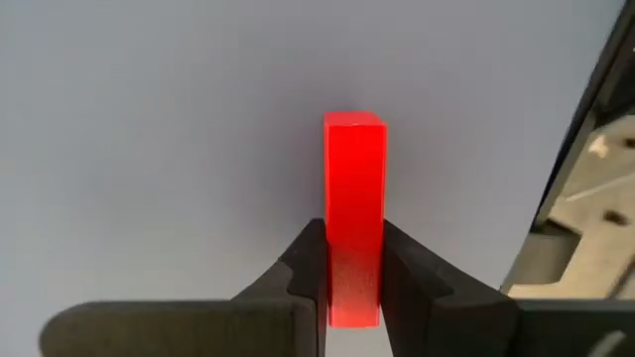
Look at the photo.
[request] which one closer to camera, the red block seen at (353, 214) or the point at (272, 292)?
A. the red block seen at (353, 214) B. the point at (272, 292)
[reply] B.
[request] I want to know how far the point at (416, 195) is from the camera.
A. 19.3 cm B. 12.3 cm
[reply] B.
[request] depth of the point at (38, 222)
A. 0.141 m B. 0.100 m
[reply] B.
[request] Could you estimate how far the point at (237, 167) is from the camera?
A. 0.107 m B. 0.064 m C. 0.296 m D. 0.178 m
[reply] A.
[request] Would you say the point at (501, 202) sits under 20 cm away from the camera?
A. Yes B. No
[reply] A.
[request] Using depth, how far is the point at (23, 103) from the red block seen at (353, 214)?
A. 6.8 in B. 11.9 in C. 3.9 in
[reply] C.
